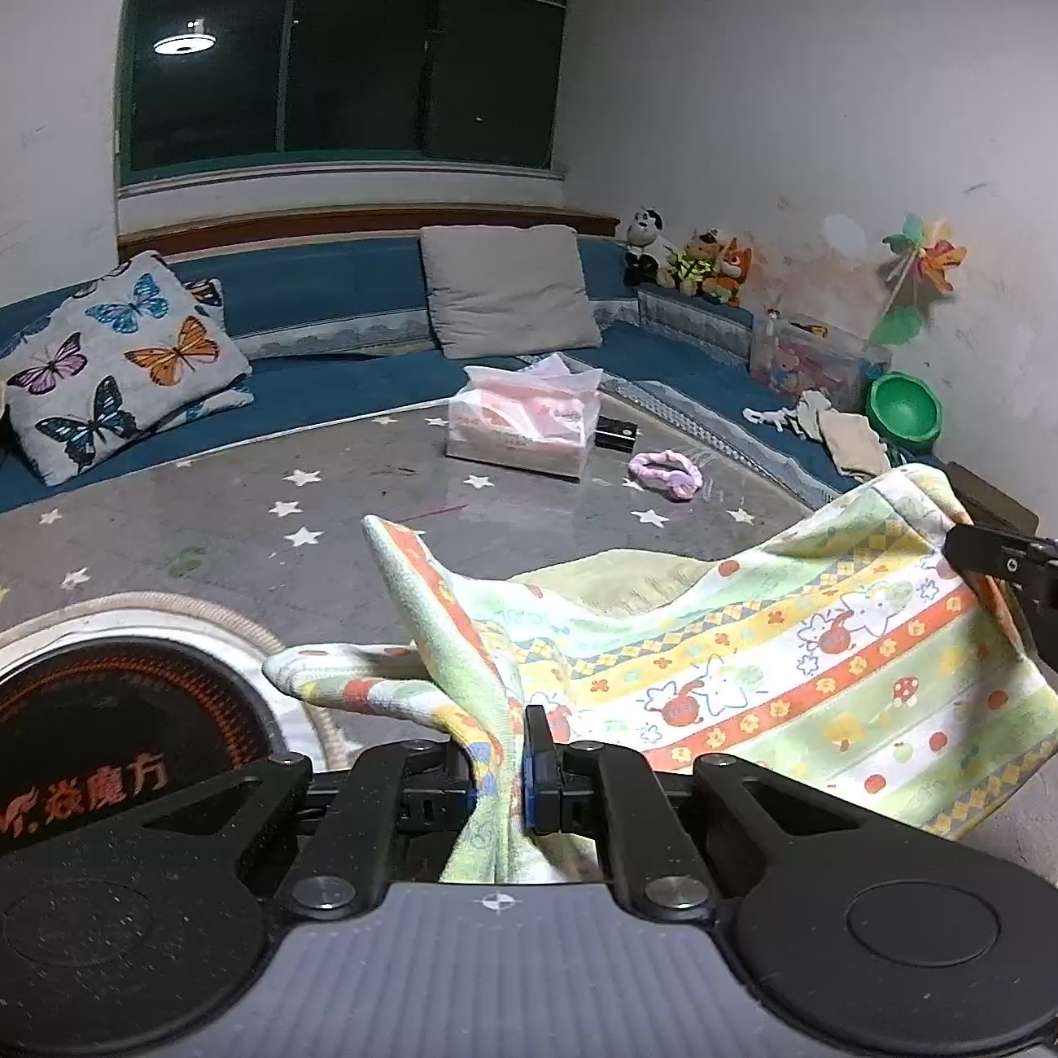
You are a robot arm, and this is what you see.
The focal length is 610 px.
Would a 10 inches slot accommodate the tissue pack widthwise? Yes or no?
Yes

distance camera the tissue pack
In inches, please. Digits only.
19.5

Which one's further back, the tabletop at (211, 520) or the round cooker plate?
tabletop

